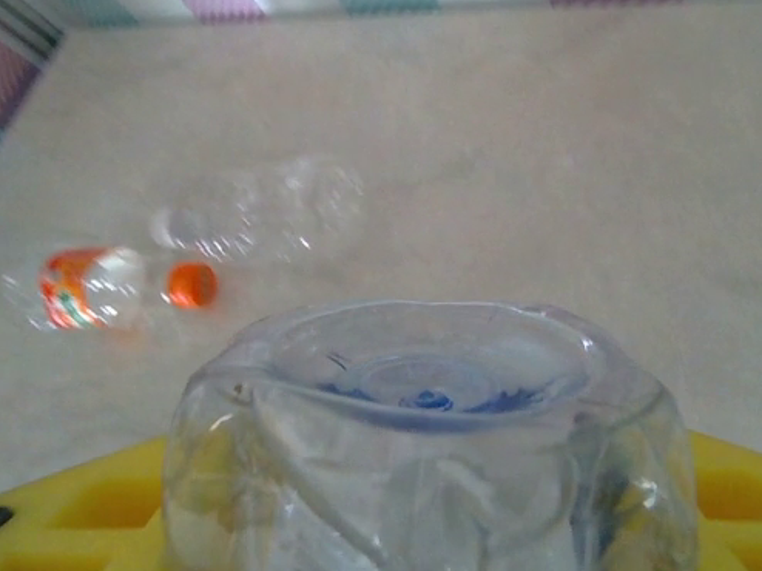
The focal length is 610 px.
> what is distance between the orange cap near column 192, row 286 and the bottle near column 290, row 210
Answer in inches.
3.2in.
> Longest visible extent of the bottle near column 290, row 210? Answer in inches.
5.7in.
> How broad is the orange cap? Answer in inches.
1.2in.
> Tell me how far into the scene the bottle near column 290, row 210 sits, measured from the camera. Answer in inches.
16.7in.
